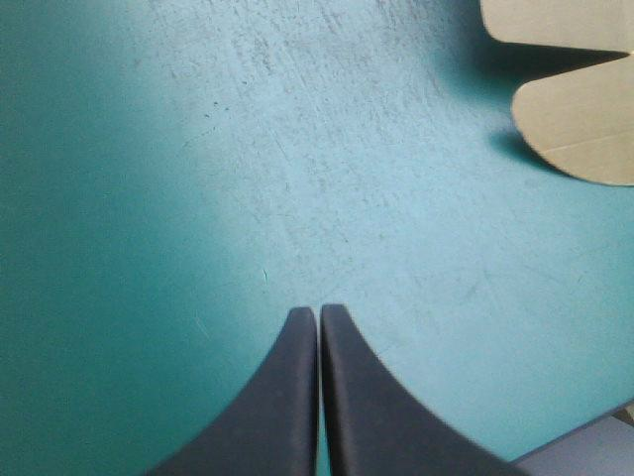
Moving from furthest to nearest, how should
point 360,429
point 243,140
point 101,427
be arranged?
point 243,140 → point 101,427 → point 360,429

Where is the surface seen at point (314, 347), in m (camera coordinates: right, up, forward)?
(0.000, -0.026, 0.096)

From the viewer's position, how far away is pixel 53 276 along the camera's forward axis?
1.125 ft

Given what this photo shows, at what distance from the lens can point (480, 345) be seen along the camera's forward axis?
1.083 ft

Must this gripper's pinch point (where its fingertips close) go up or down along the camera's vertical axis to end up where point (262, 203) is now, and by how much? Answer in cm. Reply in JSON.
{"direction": "up", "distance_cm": 3.9}

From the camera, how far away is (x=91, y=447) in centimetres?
30.5

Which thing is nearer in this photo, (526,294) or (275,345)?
(275,345)

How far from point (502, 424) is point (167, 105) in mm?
333

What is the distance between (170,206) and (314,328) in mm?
281

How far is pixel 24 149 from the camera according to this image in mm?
378

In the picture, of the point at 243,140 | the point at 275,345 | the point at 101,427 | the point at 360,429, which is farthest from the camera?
the point at 243,140

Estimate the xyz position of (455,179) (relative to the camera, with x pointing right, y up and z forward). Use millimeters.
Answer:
(108, 25, 374)

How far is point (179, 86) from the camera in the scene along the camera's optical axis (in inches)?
15.78

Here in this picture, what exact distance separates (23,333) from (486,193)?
13.37 inches

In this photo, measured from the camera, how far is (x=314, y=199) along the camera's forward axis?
0.366 metres

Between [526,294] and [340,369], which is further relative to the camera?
[526,294]

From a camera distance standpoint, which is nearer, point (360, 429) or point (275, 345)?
point (360, 429)

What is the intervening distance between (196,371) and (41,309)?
0.115 metres

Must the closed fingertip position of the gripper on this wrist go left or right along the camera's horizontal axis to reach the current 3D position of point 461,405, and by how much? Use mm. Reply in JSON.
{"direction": "right", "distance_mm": 93}

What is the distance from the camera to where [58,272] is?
1.128 feet

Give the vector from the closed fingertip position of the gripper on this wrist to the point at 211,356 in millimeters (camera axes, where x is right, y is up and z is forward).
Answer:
(-69, -63, 205)

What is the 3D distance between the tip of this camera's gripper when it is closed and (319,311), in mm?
219

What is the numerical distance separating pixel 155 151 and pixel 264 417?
0.337 m

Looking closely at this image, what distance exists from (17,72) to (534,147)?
0.413 meters

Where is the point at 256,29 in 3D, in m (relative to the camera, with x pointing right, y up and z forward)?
(-0.050, 0.159, 0.424)

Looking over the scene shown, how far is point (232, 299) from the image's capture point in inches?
13.32

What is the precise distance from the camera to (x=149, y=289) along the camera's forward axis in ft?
1.117
